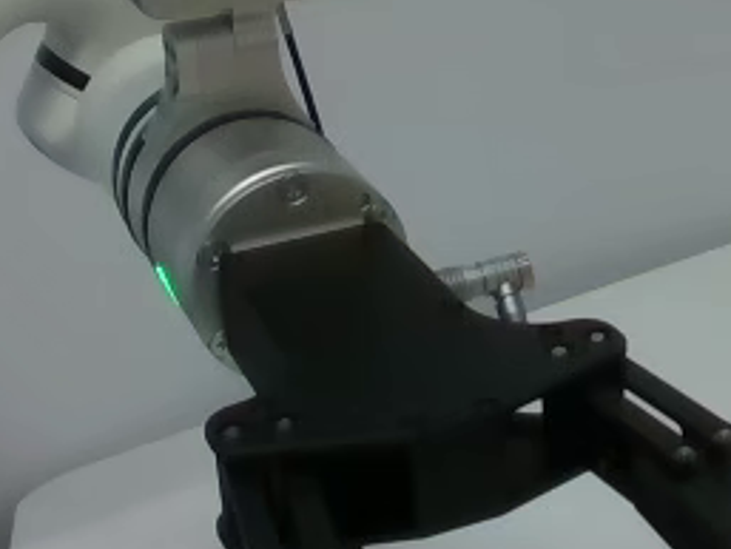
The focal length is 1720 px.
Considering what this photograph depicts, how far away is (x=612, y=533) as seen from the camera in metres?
0.587

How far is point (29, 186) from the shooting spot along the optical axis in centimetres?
83.4

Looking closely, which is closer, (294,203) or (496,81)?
(294,203)

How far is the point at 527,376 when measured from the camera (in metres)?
0.360

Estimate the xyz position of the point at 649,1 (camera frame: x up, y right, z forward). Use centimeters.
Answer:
(13.7, 14.2, 85.0)

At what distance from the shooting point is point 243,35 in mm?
452

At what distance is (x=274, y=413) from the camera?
1.171 feet

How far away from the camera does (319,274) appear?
0.404 m

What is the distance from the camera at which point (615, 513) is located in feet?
1.972

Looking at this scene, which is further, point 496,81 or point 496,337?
point 496,81

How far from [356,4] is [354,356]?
1.614 ft

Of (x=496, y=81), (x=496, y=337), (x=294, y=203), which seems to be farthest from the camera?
(x=496, y=81)

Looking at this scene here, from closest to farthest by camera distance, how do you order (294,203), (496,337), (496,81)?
1. (496,337)
2. (294,203)
3. (496,81)

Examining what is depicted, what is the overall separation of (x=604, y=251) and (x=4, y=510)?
324mm

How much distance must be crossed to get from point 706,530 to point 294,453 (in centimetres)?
8.3

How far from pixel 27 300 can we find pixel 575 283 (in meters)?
0.274

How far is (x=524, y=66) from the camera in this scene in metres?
0.854

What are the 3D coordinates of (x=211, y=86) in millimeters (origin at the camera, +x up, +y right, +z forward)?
(50, -41, 458)

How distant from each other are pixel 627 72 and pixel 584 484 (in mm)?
296

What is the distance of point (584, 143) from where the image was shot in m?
0.867

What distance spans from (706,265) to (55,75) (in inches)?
15.86

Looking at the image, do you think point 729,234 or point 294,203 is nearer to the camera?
point 294,203

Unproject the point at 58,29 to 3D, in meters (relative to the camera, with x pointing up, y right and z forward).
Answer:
(0.076, -0.096, 0.540)
